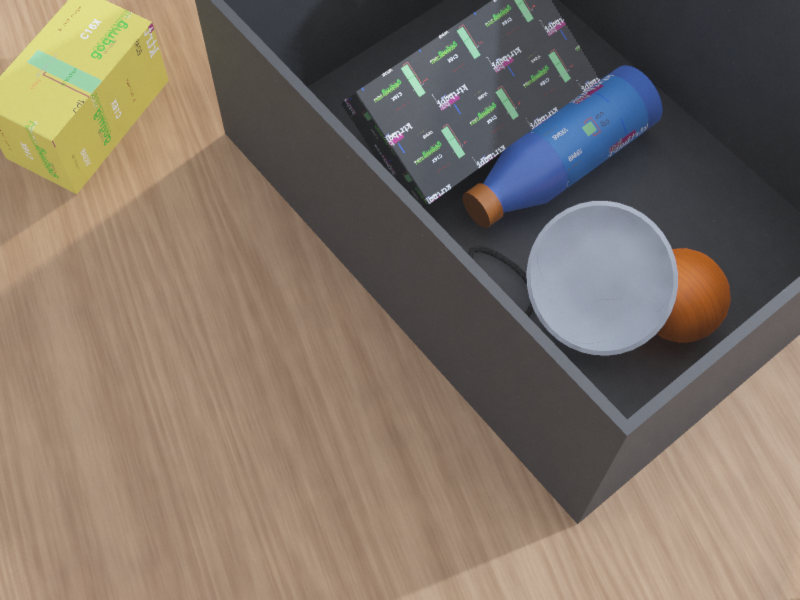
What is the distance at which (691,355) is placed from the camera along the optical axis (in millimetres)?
779

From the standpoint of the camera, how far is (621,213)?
28.95 inches

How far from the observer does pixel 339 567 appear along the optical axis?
713mm

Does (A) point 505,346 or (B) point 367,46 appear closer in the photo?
(A) point 505,346

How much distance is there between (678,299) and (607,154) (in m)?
0.142

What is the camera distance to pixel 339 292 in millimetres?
802

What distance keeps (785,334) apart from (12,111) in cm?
55.4

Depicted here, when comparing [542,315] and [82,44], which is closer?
[542,315]

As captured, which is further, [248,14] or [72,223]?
[72,223]

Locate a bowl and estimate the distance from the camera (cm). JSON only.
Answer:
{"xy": [602, 278], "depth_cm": 75.7}

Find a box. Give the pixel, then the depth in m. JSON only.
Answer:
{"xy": [78, 90], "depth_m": 0.794}

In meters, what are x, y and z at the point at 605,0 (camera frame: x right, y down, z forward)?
(0.162, -0.236, 0.873)

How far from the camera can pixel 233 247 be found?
2.686 ft

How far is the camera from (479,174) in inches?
33.30

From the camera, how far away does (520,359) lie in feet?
2.082

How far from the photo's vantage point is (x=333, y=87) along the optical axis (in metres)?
0.882

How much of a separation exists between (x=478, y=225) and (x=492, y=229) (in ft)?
0.036

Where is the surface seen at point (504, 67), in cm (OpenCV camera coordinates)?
(7.5, -16.8, 80.0)

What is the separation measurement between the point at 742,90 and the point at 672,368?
0.211 m
